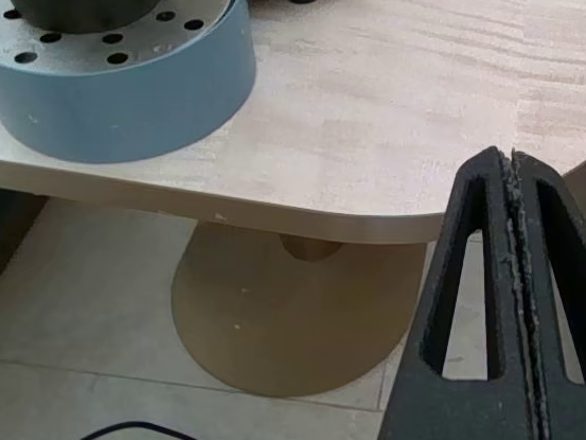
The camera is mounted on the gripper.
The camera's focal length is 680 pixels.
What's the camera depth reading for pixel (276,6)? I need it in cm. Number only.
37.0
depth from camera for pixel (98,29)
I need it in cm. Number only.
29.1
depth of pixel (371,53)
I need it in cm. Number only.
33.9
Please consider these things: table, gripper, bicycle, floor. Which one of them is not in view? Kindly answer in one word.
Bicycle
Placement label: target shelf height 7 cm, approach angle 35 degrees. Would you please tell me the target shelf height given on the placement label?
The target shelf height given on the label is 7 cm.
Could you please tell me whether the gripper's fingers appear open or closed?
The gripper's fingers appear closed, pressed together along their inner edges.
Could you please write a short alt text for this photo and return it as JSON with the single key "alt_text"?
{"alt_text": "A robot gripper beside a pale wood-look tabletop holding a round blue item with a perforated top, above a tiled floor."}
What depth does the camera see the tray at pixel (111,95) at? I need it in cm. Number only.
28.3
